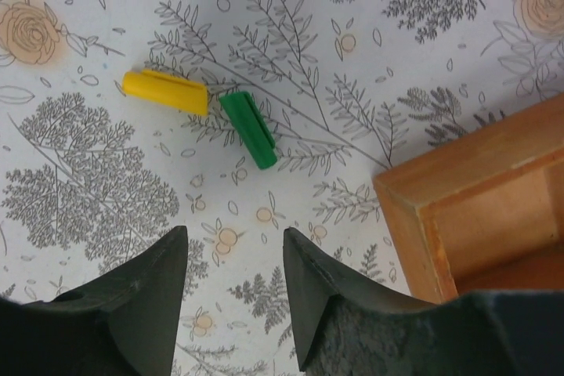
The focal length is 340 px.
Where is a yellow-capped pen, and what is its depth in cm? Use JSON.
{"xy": [151, 85], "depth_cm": 16.0}
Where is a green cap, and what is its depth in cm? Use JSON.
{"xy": [246, 117], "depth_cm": 16.5}
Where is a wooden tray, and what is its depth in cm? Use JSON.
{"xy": [483, 240], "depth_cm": 19.5}
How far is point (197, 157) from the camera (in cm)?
18.0
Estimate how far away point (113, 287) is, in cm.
8.2
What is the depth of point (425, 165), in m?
0.168
